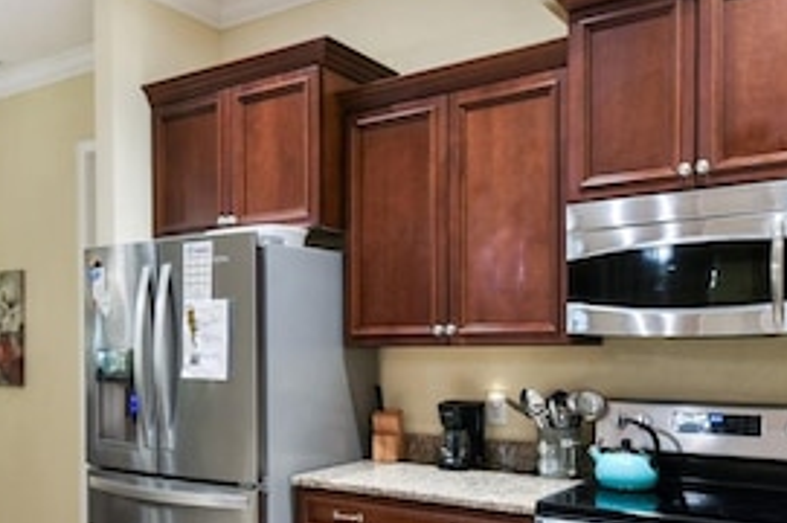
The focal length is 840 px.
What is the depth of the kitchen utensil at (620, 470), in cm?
263.5
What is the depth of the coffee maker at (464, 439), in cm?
314.1
